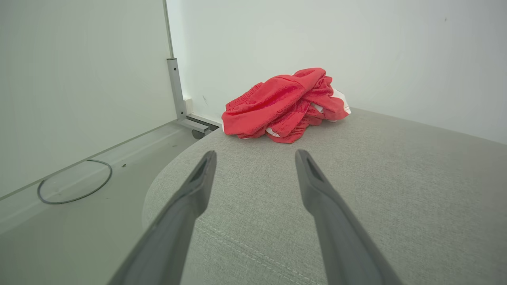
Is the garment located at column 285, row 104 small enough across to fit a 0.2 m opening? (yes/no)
yes
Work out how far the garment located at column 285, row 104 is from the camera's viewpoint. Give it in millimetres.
319 mm from the camera.
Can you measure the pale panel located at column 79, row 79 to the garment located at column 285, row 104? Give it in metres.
Just about 0.750 m.
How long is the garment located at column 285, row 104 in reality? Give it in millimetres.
About 219 mm, I think.
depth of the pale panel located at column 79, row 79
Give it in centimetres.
Estimated at 63.8 cm.
